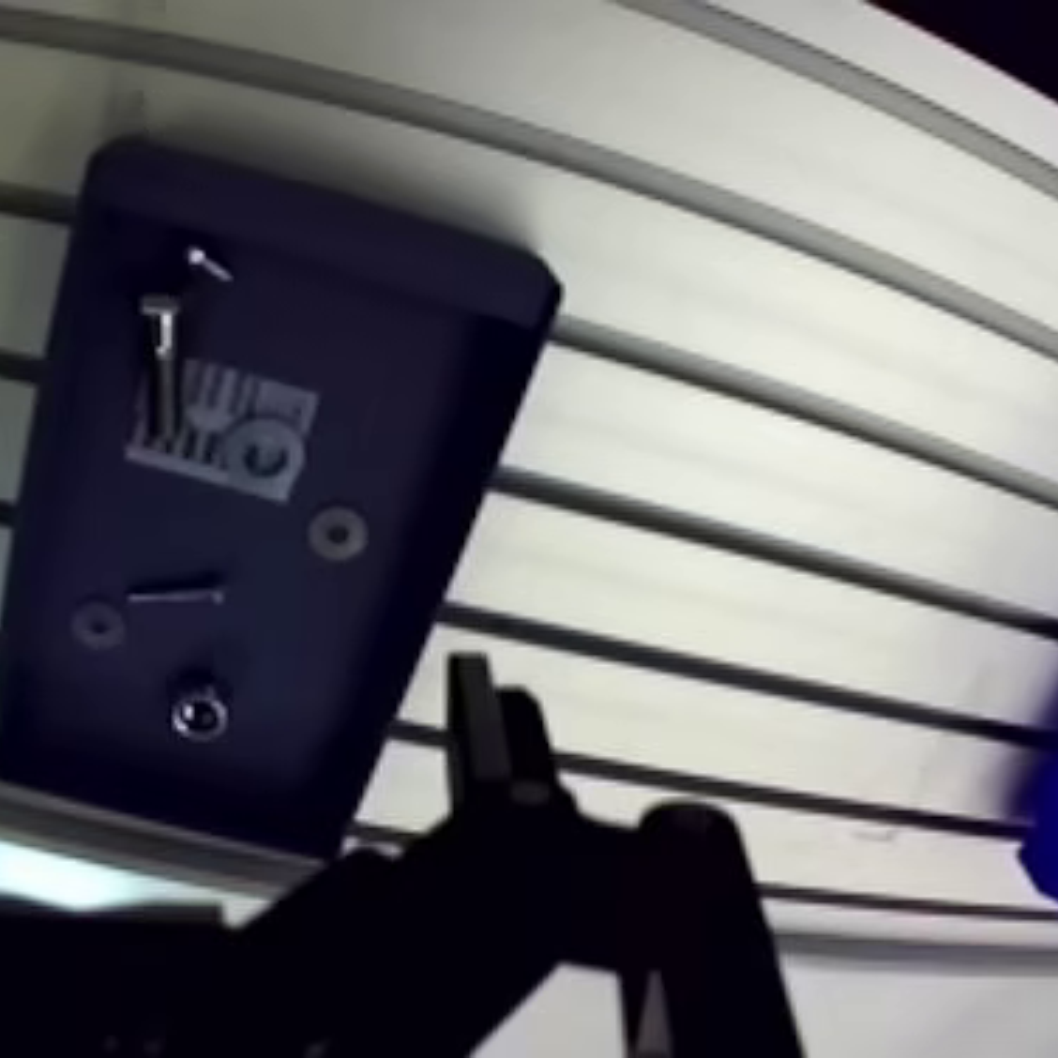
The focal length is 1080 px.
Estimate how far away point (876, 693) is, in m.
0.371
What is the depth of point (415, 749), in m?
0.377
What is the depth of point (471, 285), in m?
0.268
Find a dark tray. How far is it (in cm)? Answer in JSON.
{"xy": [361, 350], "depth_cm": 30.0}
